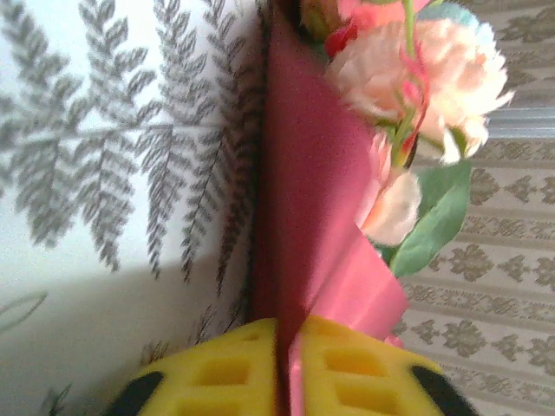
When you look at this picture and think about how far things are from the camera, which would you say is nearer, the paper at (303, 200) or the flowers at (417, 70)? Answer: The paper is nearer.
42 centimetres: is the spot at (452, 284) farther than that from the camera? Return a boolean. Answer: true
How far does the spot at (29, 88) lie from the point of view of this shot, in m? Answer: 0.050 metres.
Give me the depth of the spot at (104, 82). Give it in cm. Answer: It's roughly 6.0 centimetres from the lens.
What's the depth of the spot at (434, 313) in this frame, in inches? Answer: Its depth is about 25.1 inches.
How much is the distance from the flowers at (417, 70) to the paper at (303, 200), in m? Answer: That's roughly 0.065 metres.
